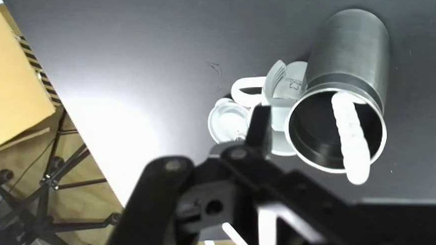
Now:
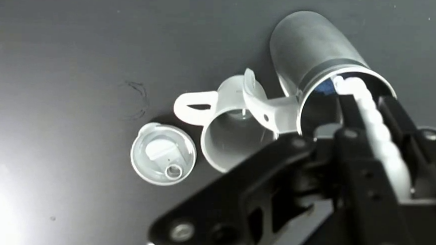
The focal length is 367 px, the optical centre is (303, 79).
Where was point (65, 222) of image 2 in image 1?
hidden
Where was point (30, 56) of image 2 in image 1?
[138, 34]
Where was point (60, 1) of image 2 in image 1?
out of view
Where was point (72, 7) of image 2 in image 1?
out of view
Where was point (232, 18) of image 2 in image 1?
[294, 12]
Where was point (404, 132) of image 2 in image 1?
on the gripper
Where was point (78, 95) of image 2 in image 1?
[171, 69]
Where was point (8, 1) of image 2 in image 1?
out of view
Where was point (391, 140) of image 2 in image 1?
moved
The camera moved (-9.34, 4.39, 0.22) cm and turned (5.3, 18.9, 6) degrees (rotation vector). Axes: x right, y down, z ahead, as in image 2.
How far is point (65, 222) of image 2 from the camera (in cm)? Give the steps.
Match in image 1: hidden, so can't triangulate
Estimated depth ≈ 54.7 cm
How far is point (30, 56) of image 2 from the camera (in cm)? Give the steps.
Match in image 1: (138, 34)
Lens distortion: small
Without the rotation = (138, 34) rotated by (-5.3, -18.9, -6) degrees = (-42, 91)
Parallax in x = -42 − 30 = -72 px
Pixels from centre = -42 − 303 = -345 px
Depth = (focal length × move right − pixels from centre × move ahead) / parallax = (367 × (-9.34) − (-345) × 0.22) / (-72) = (-3427.78 − (-75.9)) / (-72) = -3351.88 / (-72) = 46.6 cm
